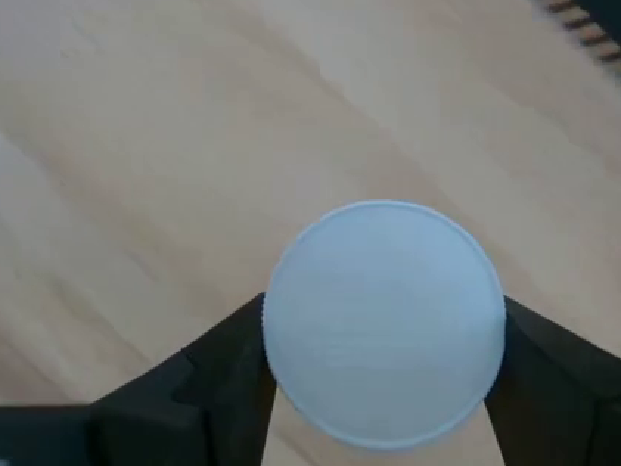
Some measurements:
* **farther from lens, the spot at pixel column 354, row 223 or the spot at pixel column 354, row 39:** the spot at pixel column 354, row 39
* **depth of the spot at pixel column 307, row 272:** 9.2 centimetres
* **the spot at pixel column 573, row 342 depth:** 7.7 centimetres
